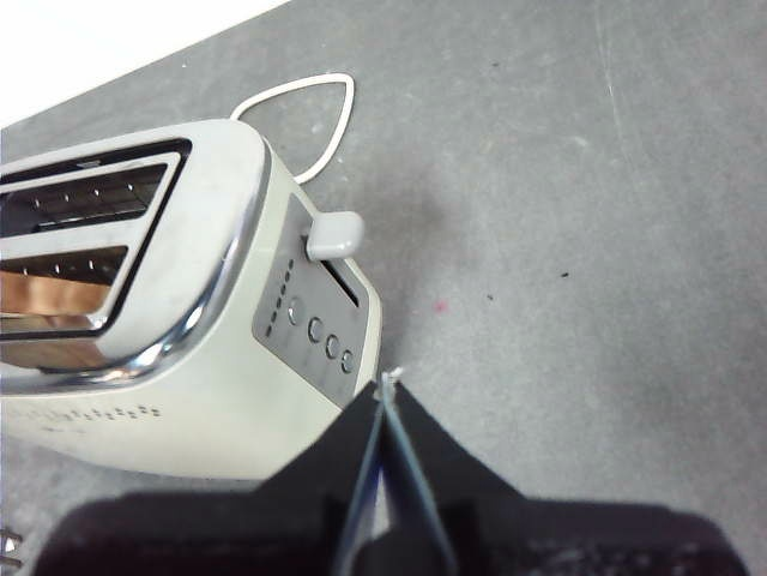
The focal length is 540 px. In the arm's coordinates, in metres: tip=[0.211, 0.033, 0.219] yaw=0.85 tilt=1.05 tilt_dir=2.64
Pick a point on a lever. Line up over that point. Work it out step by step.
Lever: pixel (337, 234)
Where the gripper would land: (527, 553)
Error right in the picture: about -0.058 m
Error up in the picture: about 0.130 m
Picture right, in the arm's axes = (cos(yaw), sin(yaw)) = (cos(0.85), sin(0.85)) = (0.660, 0.751)
Picture up, in the arm's axes = (-sin(yaw), cos(yaw)) = (-0.751, 0.660)
Move = error right * picture right + error up * picture up = -0.058 * (0.660, 0.751) + 0.130 * (-0.751, 0.660) = (-0.136, 0.042) m
Target = tip + move = (0.211, 0.033) + (-0.136, 0.042) = (0.075, 0.075) m
Length of the move = sqrt((-0.136)^2 + 0.042^2) = 0.142 m
Lined up already (within 0.02 m)? 0.142 >= 0.02, so no
